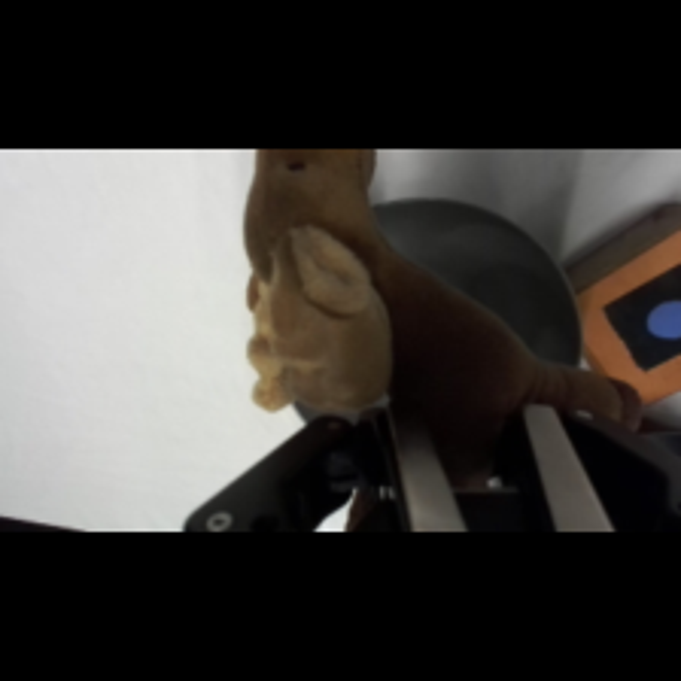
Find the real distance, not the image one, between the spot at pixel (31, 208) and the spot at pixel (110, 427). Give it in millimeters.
205 mm
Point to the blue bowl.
This photo doesn't show any blue bowl.
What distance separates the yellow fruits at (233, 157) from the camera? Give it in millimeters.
The camera can't see the yellow fruits from here.
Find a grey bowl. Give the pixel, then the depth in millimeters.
(509, 259), 217 mm
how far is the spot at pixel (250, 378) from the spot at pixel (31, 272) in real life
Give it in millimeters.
213 mm
